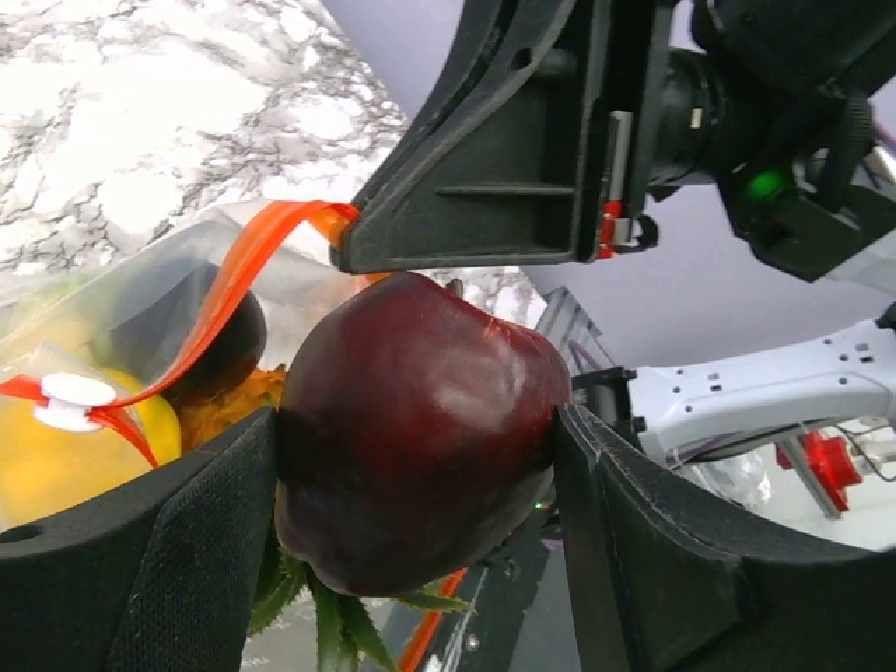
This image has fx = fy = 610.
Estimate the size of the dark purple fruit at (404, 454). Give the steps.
Real span ≈ 7.2 cm
Edge pixels: (337, 589), (477, 310)
Span in the image = √((477 - 337)² + (589 - 310)²) = 312 px
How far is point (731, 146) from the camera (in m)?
0.256
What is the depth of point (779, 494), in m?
1.088
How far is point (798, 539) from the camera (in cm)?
6.9
